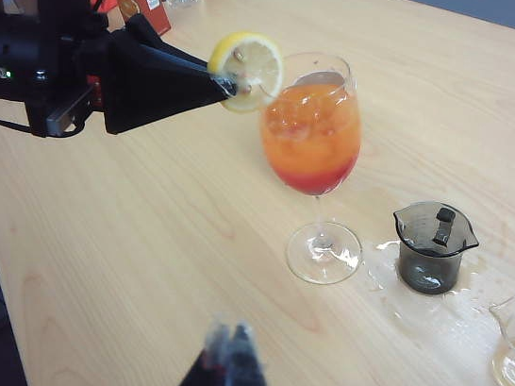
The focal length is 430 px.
**How far are you from the lemon slice seen at [244, 57]? Measure from the fingertips. Answer in cm. Tell me briefly.**
I'd put it at 21.5 cm.

